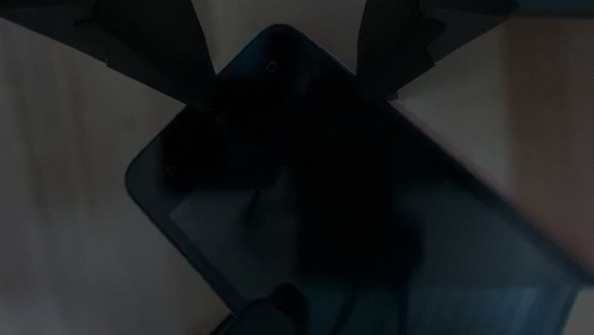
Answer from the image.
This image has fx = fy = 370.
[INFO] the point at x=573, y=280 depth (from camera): 8.8 cm
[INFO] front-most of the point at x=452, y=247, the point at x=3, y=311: The point at x=452, y=247
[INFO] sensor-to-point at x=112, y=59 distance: 7.5 cm
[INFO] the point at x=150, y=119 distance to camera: 15.7 cm
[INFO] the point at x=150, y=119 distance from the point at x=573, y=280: 15.6 cm
